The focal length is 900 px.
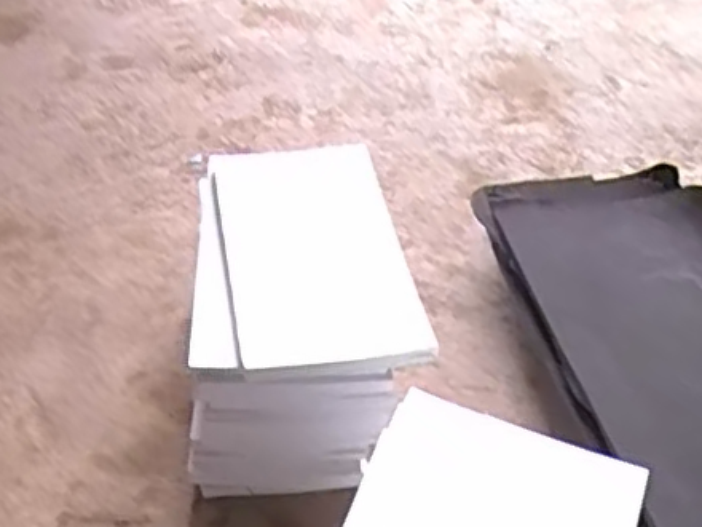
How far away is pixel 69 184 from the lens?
113.3 centimetres

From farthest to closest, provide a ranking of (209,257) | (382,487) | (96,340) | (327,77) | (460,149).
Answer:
(327,77)
(460,149)
(96,340)
(209,257)
(382,487)

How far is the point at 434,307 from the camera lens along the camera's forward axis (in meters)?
0.996

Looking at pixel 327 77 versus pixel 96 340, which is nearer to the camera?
pixel 96 340

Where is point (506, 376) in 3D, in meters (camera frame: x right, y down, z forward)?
(0.159, 0.115, 0.929)

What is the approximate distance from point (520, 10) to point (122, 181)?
2.649 ft

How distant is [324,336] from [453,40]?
0.895m

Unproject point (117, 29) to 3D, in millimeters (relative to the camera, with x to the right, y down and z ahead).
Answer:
(-387, -387, 1477)

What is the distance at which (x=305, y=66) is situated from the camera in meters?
1.403

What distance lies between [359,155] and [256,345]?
10.86 inches

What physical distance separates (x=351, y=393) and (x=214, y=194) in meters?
0.260

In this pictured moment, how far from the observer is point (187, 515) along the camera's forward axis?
31.53 inches

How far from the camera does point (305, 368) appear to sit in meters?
0.695

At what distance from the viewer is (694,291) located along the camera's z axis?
3.005ft

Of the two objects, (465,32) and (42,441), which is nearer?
(42,441)

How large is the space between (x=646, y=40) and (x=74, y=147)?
2.998ft

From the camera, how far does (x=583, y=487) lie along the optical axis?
543mm

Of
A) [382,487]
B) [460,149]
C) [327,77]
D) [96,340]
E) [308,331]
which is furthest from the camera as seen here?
[327,77]

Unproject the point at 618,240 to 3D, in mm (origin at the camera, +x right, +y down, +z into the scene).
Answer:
(284, -25, 975)

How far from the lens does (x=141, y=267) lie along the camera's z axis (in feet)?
3.335

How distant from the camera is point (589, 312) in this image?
87.8 cm

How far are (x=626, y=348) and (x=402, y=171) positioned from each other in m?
0.448

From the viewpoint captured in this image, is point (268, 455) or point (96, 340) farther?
point (96, 340)
